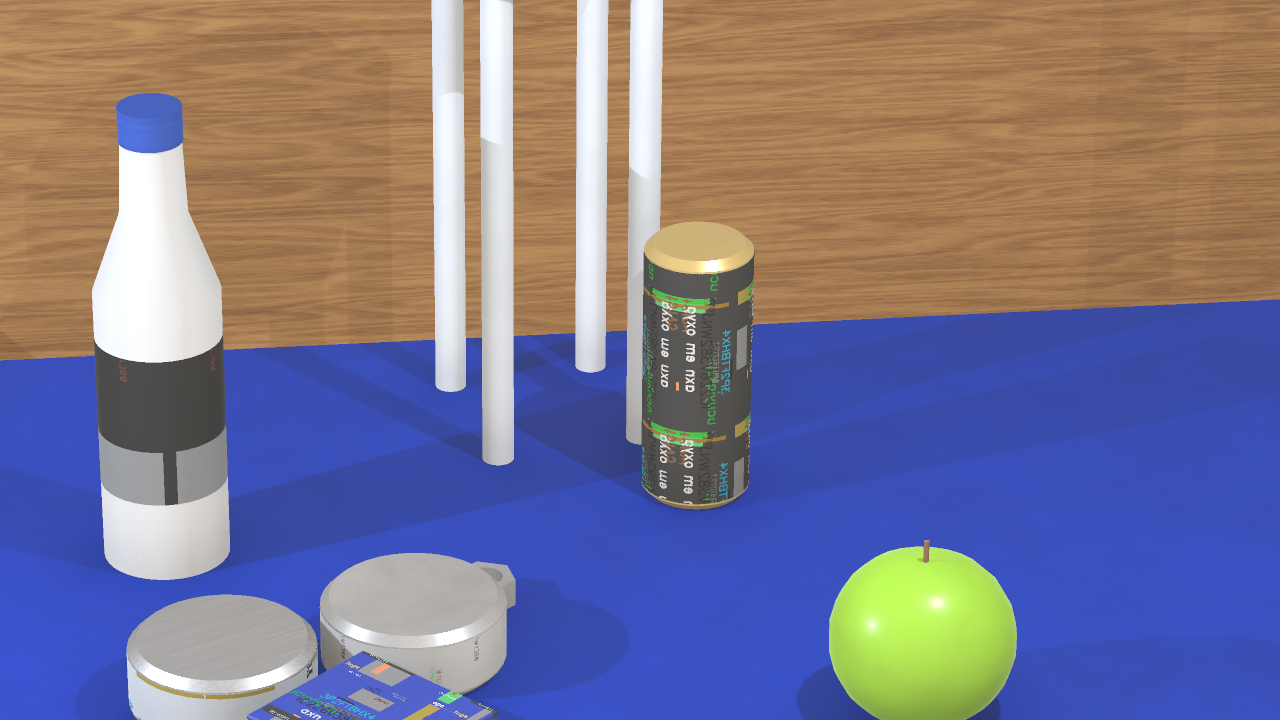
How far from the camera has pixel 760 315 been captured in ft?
8.492

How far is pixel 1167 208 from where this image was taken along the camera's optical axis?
2.592 metres

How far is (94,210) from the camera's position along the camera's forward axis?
250.6cm

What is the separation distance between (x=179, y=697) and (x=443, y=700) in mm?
117

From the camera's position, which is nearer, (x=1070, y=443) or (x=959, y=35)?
(x=1070, y=443)

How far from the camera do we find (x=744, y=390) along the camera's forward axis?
219.6 centimetres

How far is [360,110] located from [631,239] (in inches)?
12.60

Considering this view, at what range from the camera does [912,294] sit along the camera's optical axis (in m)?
2.595

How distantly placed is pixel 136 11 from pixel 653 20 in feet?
1.307

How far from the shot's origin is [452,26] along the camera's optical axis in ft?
7.337

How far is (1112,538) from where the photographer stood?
2193 millimetres

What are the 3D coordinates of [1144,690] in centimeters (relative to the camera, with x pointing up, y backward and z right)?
(-15.0, -206.4, 23.0)

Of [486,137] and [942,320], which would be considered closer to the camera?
[486,137]

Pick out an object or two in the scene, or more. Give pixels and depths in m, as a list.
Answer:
- can (697, 364): 2.175 m

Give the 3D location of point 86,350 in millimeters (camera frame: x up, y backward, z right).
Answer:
(5, -2544, -310)

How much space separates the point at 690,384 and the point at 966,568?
0.732ft

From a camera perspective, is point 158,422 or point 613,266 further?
point 613,266

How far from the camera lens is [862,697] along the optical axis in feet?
6.593
